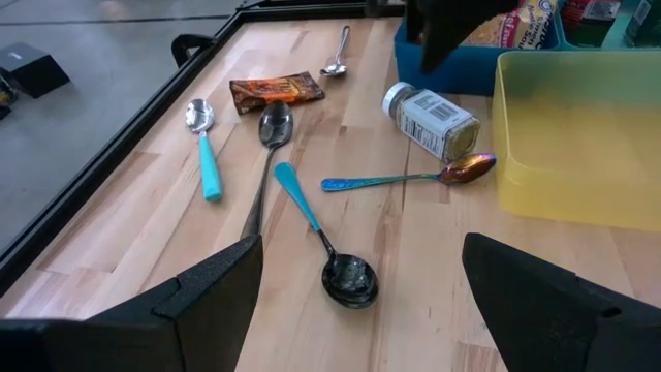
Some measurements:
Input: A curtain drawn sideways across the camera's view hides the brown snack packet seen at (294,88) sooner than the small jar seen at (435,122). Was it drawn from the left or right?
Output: Left
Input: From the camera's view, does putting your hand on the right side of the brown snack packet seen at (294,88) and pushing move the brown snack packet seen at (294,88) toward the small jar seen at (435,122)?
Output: No
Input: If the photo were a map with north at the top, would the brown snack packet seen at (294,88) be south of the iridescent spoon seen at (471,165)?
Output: No
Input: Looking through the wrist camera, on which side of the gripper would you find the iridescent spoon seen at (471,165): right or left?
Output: Right
